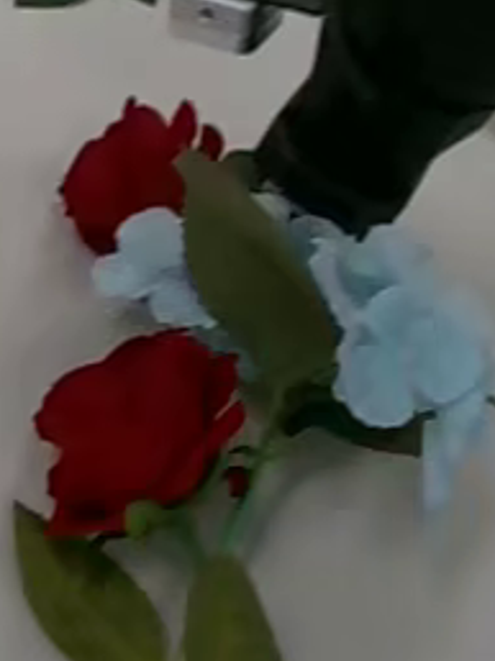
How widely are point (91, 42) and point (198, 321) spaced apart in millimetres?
260

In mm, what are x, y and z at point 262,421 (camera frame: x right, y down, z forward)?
(6, 37, 436)

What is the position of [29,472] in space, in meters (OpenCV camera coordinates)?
(-0.087, 0.056, 0.405)

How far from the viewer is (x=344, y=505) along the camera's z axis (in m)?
0.457

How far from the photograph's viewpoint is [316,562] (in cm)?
43.4

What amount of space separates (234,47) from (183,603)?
22.7 centimetres

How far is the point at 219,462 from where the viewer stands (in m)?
0.419

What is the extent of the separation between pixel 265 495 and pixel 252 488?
0.72 inches

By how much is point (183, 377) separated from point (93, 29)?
0.311 m

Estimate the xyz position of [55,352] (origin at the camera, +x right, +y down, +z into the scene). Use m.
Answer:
(-0.085, 0.009, 0.444)

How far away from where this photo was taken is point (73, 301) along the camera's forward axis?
0.466 metres

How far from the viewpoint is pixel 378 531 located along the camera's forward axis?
45.5 cm

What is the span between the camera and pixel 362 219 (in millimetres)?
418

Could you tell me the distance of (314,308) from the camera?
1.234ft

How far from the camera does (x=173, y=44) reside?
2.035 feet

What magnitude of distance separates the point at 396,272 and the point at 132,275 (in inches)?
4.20

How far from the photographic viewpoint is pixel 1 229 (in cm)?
47.5
